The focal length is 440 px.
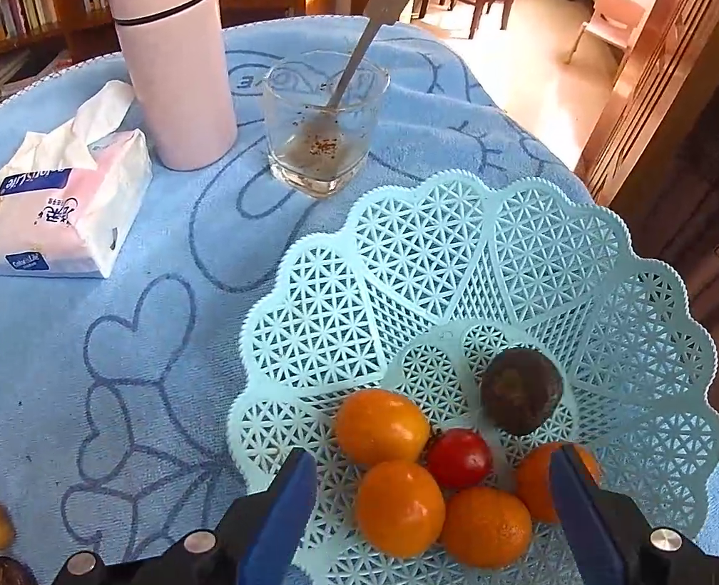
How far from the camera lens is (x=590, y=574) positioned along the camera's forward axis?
2.70 inches

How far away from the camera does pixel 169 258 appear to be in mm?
245

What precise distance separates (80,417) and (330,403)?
14.2cm

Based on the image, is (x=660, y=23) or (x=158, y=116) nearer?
(x=158, y=116)

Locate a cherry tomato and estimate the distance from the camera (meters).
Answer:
(460, 458), 0.169 meters

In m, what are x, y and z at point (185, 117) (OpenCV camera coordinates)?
(-0.116, -0.115, 0.256)

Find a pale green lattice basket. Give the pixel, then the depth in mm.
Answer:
(409, 269), 220 mm

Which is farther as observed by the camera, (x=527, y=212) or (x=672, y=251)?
(x=672, y=251)

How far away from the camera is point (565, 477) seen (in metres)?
0.09

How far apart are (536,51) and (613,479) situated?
2.55 m

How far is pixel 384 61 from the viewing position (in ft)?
1.11

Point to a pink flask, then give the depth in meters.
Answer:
(173,55), 0.213 meters

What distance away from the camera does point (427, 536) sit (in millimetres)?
148

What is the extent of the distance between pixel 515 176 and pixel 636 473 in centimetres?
20.4

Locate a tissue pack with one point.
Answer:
(63, 205)

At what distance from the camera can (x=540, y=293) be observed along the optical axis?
0.22 meters

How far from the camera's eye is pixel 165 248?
0.25 metres

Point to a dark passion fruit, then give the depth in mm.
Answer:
[521,391], 180 mm

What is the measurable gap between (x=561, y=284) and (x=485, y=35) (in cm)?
247.7

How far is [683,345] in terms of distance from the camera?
6.43 inches

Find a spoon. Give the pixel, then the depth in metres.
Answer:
(323,126), 0.229 metres

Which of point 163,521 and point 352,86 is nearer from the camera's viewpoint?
point 163,521

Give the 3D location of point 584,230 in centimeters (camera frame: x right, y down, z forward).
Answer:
(10.9, -3.3, 19.5)
